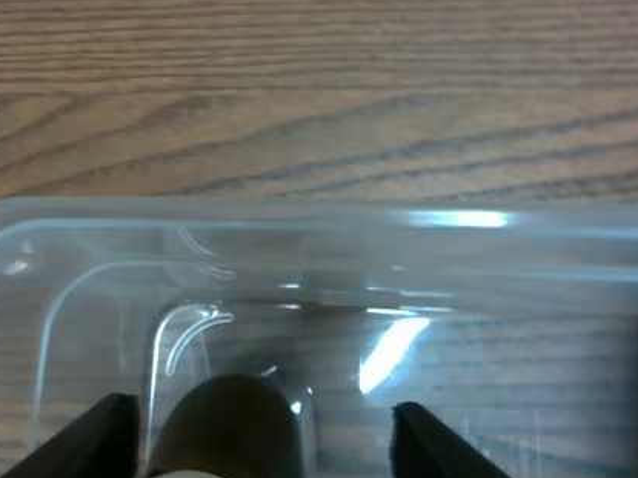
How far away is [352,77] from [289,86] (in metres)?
0.02

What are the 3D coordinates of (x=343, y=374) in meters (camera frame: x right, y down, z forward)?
(0.008, 0.046, 0.172)

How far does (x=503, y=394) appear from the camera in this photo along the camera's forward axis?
17.0 cm

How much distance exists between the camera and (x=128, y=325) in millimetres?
176

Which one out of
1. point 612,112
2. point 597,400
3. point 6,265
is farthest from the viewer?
point 612,112

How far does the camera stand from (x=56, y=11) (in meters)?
0.20

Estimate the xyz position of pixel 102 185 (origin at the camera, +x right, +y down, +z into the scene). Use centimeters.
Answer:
(-8.5, -2.1, 18.7)

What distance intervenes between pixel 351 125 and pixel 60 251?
130mm

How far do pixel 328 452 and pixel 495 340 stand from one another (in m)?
0.07

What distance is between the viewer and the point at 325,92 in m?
0.19

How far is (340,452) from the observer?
0.17 m

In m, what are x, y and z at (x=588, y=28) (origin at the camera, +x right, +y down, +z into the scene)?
(0.099, -0.078, 0.197)

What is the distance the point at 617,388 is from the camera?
17.1 cm

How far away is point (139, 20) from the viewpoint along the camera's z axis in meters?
0.20

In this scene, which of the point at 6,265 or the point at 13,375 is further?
the point at 13,375

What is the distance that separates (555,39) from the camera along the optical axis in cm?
19.6

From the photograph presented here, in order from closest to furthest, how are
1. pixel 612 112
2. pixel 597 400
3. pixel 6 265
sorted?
1. pixel 6 265
2. pixel 597 400
3. pixel 612 112

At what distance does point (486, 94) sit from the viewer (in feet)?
0.63

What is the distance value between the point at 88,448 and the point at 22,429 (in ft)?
0.43

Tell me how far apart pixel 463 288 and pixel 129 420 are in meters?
0.12

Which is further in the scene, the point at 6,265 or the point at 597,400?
the point at 597,400

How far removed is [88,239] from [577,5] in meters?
0.20

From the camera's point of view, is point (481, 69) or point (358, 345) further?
point (481, 69)
